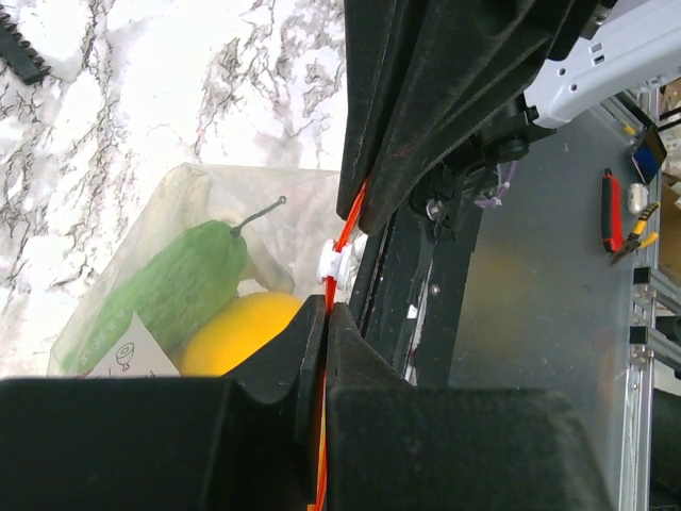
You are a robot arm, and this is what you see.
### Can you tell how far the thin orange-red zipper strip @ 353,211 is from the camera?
About 134 mm.

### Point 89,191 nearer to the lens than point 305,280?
Yes.

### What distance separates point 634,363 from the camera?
About 693 mm.

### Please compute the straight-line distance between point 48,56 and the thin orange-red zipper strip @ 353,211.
About 343 mm.

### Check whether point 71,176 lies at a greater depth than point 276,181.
No.

